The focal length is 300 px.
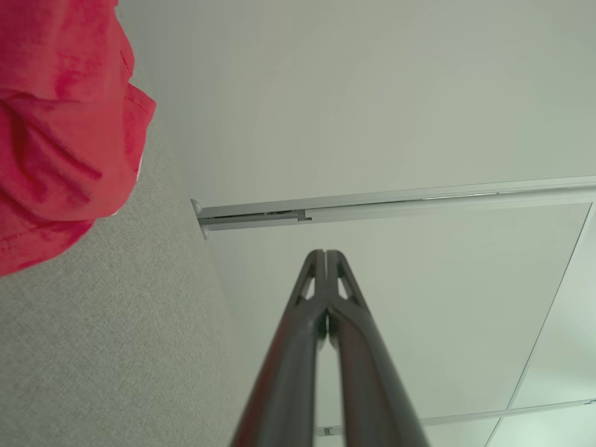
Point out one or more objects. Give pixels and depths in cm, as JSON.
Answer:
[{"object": "red garment", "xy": [16, 131], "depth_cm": 13.4}]

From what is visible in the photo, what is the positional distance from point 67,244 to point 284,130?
533 millimetres

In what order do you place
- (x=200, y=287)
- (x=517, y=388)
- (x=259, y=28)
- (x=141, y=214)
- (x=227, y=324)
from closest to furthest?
(x=141, y=214)
(x=200, y=287)
(x=227, y=324)
(x=259, y=28)
(x=517, y=388)

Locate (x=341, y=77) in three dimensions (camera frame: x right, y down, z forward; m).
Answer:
(0.085, -0.286, 0.601)

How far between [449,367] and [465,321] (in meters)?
0.24

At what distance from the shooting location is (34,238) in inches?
6.28

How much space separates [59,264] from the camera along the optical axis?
7.27 inches

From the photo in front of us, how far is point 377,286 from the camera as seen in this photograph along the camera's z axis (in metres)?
0.85

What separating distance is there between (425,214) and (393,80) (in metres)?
0.32

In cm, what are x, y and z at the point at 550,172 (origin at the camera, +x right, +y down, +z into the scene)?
(59.7, -12.2, 65.4)

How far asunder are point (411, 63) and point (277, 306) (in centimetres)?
70.1

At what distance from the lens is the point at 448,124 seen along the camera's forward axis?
2.052ft

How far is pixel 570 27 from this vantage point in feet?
1.69

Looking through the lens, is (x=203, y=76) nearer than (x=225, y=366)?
No

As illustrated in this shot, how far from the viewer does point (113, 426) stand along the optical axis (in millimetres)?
204

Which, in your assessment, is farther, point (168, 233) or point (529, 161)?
point (529, 161)

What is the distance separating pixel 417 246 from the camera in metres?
0.78

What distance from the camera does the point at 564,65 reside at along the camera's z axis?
0.55 metres
